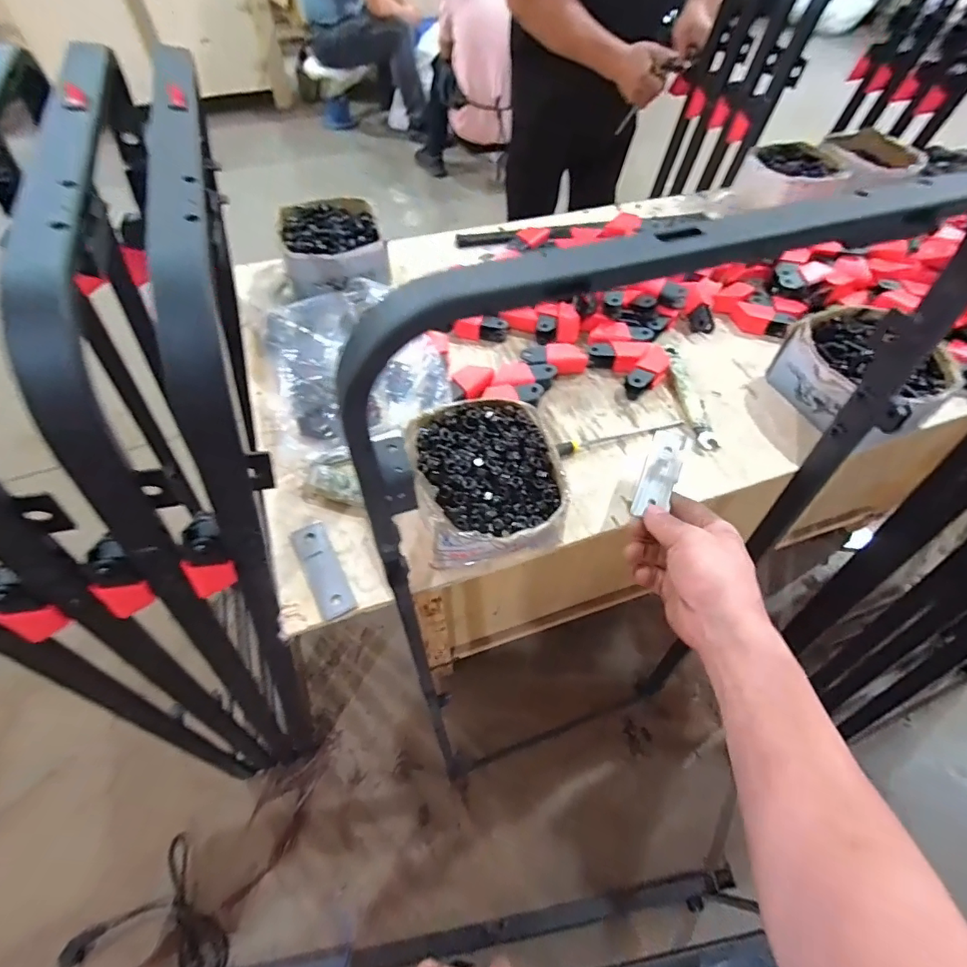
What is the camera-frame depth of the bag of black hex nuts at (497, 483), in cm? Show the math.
Edge pixels: (466, 400), (505, 556)
Real size across the view ≈ 16.1 cm
Apparent size = √((505 - 466)² + (556 - 400)²) = 161 px
Focal length ≈ 500 px
Distance from the camera = focal length · real size / apparent size = 500 · 16.1 / 161 = 50.0 cm
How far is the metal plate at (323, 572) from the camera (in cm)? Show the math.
Edge pixels: (305, 526), (342, 617)
Real size across the view ≈ 9.7 cm
Apparent size = √((342 - 305)² + (617 - 526)²) = 98 px
Distance from the camera = focal length · real size / apparent size = 500 · 9.7 / 98 = 49.5 cm
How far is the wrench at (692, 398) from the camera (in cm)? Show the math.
Edge pixels: (666, 347), (711, 451)
Real size across the view ≈ 14.3 cm
Apparent size = √((711 - 666)² + (451 - 347)²) = 113 px
Distance from the camera = focal length · real size / apparent size = 500 · 14.3 / 113 = 63.3 cm
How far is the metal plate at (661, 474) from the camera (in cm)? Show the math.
Edge pixels: (669, 431), (640, 518)
Real size across the view ≈ 9.2 cm
Apparent size = √((669 - 640)² + (518 - 431)²) = 92 px
Distance from the camera = focal length · real size / apparent size = 500 · 9.2 / 92 = 50.0 cm
